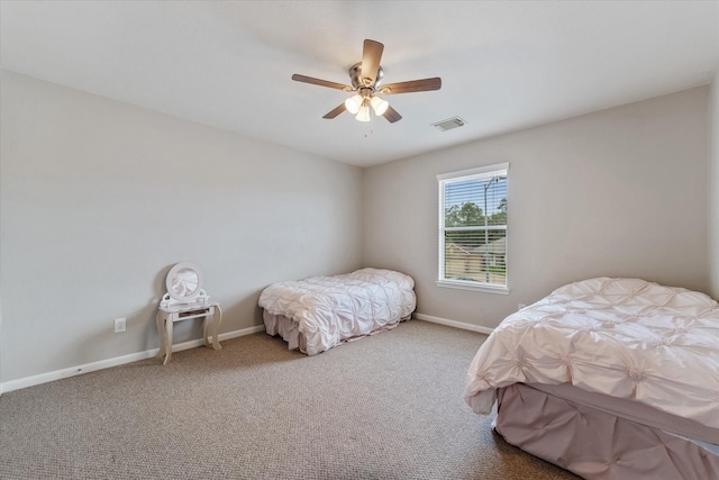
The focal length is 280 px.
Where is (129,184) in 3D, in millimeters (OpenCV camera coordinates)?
(-2329, -558, 2877)

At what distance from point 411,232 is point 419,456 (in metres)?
3.29

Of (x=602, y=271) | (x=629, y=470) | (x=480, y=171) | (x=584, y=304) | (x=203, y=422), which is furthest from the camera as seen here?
(x=480, y=171)

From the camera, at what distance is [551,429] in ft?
5.22

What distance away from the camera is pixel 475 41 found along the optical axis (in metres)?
1.95

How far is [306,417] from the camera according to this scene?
78.7 inches

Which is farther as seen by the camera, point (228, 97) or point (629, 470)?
point (228, 97)

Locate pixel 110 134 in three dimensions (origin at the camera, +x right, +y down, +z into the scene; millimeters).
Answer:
(-2433, -1033, 2775)

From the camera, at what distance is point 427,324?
4.22 m

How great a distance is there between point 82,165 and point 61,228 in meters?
0.60

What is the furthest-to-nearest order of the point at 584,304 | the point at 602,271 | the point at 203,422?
the point at 602,271 > the point at 584,304 > the point at 203,422

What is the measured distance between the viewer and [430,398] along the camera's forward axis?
2.25 meters

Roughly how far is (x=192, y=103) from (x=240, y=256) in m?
1.79

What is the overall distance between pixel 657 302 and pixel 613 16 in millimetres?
2118

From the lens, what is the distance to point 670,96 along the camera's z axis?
2.62 meters

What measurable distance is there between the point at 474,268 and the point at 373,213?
2.00 metres

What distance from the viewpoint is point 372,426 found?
6.24ft

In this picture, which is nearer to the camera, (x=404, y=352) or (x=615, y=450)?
(x=615, y=450)

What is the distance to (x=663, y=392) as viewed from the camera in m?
1.26

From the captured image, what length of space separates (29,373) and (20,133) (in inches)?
79.3

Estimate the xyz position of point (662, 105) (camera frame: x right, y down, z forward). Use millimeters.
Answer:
(2837, -1263, 2660)

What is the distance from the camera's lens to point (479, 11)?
170 cm

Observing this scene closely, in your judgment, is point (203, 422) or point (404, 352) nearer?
point (203, 422)
